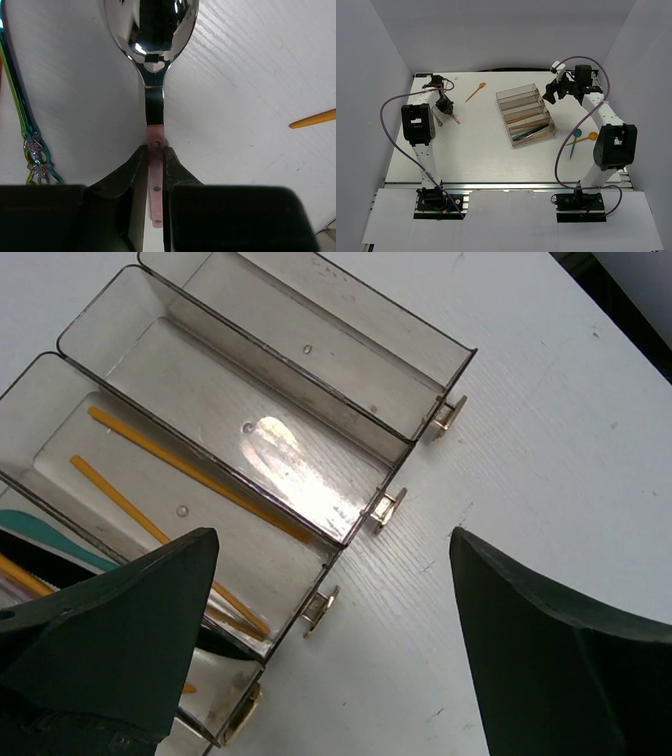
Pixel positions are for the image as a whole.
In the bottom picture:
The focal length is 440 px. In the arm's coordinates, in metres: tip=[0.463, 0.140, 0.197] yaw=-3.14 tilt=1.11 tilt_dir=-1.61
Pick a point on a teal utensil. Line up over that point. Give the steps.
Teal utensil: at (35, 530)
Where the gripper would land: (320, 567)
Offset right in the image ≈ -0.199 m
Offset up in the image ≈ 0.021 m
Image right, in the arm's axes = (cos(yaw), sin(yaw)) = (cos(-3.14), sin(-3.14)) = (-1.000, -0.002)
Image up, in the arm's axes = (-sin(yaw), cos(yaw)) = (0.002, -1.000)
Move = offset right * image right + offset up * image up = -0.199 * (-1.000, -0.002) + 0.021 * (0.002, -1.000) = (0.199, -0.021) m
Goal = tip + move = (0.463, 0.140) + (0.199, -0.021) = (0.662, 0.119) m
Distance to move = sqrt(0.199^2 + (-0.021)^2) = 0.200 m
Lined up to begin with (within 0.02 m)? 0.200 >= 0.02, so no
